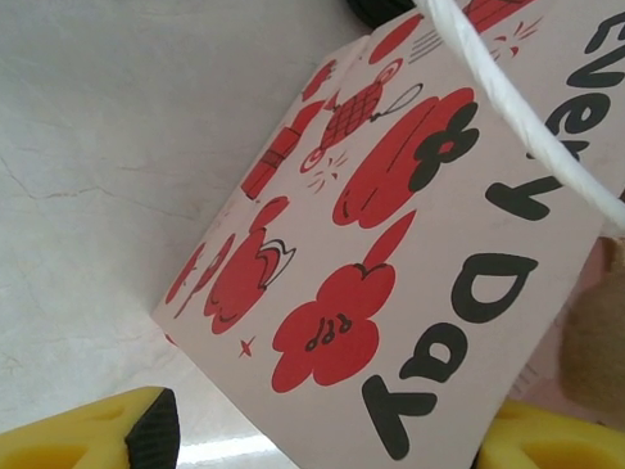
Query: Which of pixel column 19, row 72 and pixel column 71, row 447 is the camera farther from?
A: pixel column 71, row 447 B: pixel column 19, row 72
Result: B
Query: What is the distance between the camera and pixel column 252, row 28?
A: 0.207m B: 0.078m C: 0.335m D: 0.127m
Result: C
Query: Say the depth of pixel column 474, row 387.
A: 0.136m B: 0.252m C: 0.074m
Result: C
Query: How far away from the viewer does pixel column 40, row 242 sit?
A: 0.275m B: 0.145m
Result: A
